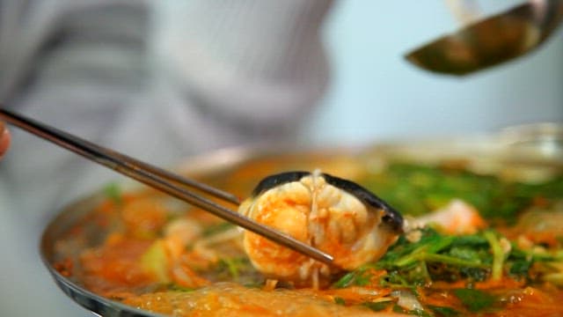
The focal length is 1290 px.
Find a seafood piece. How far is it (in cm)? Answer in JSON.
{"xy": [318, 224], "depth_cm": 49.2}
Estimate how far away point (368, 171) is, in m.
0.67
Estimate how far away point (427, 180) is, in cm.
64.8
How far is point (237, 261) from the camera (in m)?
0.53
